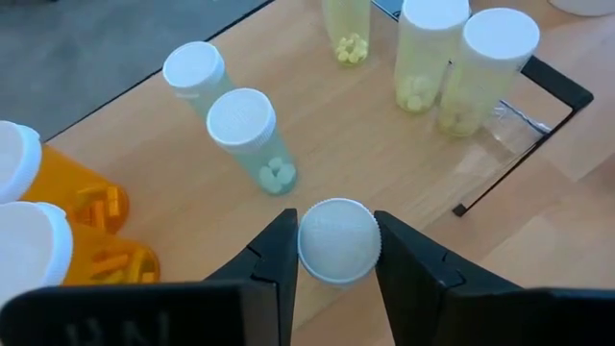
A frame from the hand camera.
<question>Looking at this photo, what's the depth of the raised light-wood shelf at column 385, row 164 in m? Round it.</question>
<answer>0.17 metres</answer>
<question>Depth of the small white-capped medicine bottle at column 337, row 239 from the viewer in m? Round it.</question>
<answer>0.10 metres</answer>
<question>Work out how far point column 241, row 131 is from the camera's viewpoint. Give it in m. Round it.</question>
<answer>0.12 metres</answer>
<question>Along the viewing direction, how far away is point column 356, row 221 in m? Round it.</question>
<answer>0.10 metres</answer>
